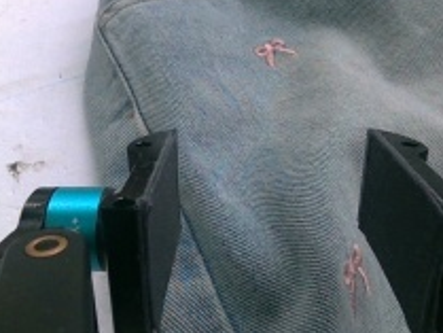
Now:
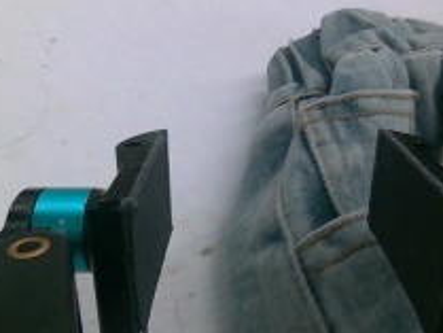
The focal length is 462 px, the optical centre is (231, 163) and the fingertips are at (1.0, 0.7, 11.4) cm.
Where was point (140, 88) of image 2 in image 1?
out of view
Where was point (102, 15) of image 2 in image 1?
out of view
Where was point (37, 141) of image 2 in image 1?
[4, 20]
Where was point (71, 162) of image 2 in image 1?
[29, 31]
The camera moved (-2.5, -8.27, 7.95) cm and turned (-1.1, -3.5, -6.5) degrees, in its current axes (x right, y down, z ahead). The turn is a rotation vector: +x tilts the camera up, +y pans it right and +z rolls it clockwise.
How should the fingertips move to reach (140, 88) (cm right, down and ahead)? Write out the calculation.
Match in image 1: out of view, so can't triangulate
Depth by eye ≈ 19.0 cm
Right of the camera = (x - centre x) · depth / focal length = (140 - 231) · 19.0 / 462 = -3.7 cm
Down from the camera = (y - centre y) · depth / focal length = (88 - 163) · 19.0 / 462 = -3.1 cm
From the fingertips = (right, down, depth) - fingertips = (-3.7, -3.1, 19.0) - (1.0, 0.7, 11.4) = (-4.7, -3.8, 7.6) cm
Between the fingers? no
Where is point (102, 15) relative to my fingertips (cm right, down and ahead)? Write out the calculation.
Match in image 1: out of view, so can't triangulate
Depth by eye ≈ 21.8 cm
Right of the camera = (x - centre x) · depth / focal length = (102 - 231) · 21.8 / 462 = -6.1 cm
Down from the camera = (y - centre y) · depth / focal length = (15 - 163) · 21.8 / 462 = -7.0 cm
From the fingertips = (right, down, depth) - fingertips = (-6.1, -7.0, 21.8) - (1.0, 0.7, 11.4) = (-7.1, -7.7, 10.4) cm
Between the fingers? no
